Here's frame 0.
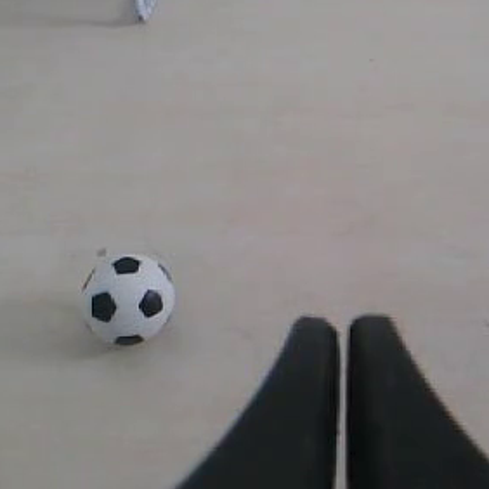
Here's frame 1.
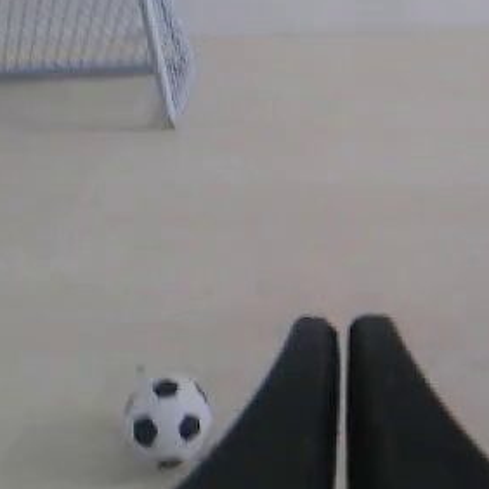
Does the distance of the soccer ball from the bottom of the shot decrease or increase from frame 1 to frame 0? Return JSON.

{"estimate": "increase"}

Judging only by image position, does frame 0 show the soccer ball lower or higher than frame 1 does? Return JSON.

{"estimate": "higher"}

